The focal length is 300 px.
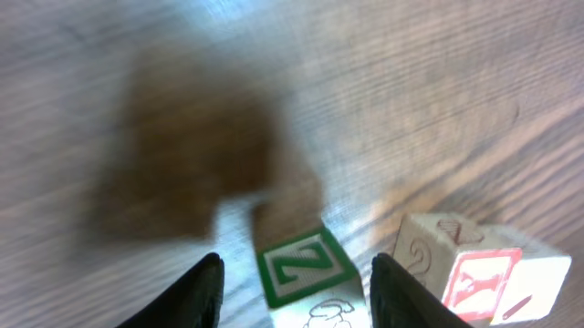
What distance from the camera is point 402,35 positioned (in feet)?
0.34

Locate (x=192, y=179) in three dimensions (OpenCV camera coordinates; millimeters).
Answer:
(-33, 5, 98)

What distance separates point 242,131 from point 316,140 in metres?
0.03

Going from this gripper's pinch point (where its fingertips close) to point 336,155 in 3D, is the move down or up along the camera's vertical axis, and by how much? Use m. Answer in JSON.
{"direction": "up", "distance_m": 0.037}

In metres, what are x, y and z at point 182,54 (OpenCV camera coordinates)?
(-0.032, -0.032, 0.087)

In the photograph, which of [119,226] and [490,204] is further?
[490,204]

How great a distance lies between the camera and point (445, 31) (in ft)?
0.35

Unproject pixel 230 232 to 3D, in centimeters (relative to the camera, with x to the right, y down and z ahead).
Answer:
(-2.3, 2.5, 10.8)

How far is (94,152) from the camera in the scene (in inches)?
3.47

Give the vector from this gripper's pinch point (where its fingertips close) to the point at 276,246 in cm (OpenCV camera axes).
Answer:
(-0.5, -0.2, 1.9)

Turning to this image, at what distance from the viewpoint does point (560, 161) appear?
0.469ft

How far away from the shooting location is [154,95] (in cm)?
8.8

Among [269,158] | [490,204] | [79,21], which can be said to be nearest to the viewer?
[79,21]

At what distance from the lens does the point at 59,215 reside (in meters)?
0.09

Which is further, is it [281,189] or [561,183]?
[561,183]

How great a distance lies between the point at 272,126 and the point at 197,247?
2.01 inches

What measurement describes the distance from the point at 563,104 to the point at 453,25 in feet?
0.24

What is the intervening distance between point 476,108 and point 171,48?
117 millimetres

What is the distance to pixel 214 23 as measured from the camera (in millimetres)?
86

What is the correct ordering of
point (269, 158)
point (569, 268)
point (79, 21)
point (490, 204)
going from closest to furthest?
point (79, 21) < point (269, 158) < point (490, 204) < point (569, 268)

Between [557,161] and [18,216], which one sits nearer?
[18,216]

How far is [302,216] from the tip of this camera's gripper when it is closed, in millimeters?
24

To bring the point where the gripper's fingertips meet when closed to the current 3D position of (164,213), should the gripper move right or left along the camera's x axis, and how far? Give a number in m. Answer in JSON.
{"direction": "left", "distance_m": 0.042}

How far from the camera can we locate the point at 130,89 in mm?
86

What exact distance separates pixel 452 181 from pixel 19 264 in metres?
0.16

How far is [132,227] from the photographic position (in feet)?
0.32

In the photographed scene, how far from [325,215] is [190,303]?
0.06m
